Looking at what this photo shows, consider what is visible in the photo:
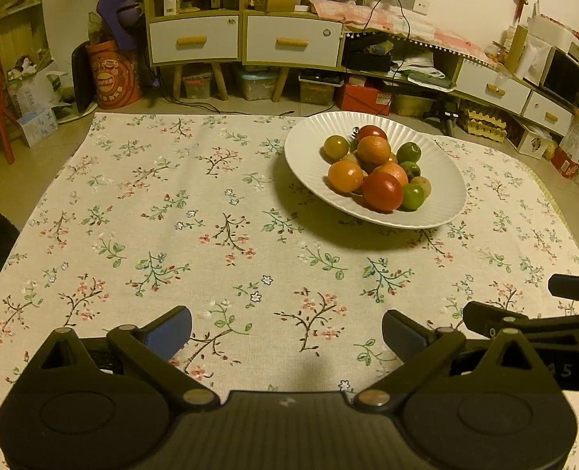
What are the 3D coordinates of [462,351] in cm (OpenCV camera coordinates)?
(5.5, 3.7, 7.8)

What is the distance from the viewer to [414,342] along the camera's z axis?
3.95 inches

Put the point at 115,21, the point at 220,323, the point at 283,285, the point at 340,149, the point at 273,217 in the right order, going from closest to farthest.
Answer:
the point at 220,323 → the point at 283,285 → the point at 273,217 → the point at 340,149 → the point at 115,21

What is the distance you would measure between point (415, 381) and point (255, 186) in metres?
0.275

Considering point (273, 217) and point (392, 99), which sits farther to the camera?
point (392, 99)

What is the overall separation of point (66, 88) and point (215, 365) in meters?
1.649

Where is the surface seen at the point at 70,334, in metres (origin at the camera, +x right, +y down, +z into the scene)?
(-0.071, 0.032, 0.073)

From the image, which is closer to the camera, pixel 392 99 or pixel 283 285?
pixel 283 285

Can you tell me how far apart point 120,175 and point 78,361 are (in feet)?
1.029

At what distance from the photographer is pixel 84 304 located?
20.7 cm

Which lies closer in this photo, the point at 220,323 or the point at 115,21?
the point at 220,323

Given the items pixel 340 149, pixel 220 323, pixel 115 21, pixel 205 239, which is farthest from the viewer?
pixel 115 21

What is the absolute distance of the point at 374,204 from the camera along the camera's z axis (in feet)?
0.873

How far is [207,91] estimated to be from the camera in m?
1.159

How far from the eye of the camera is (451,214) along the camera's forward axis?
262mm

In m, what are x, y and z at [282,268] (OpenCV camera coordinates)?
(-0.006, 0.029, 0.254)

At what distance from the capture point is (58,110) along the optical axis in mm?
1041

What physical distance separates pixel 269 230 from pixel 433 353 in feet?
0.718

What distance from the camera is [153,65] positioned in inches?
39.18

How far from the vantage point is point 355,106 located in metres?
1.185

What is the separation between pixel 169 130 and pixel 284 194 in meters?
0.206

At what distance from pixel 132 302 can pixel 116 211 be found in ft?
0.375

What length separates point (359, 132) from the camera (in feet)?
1.112
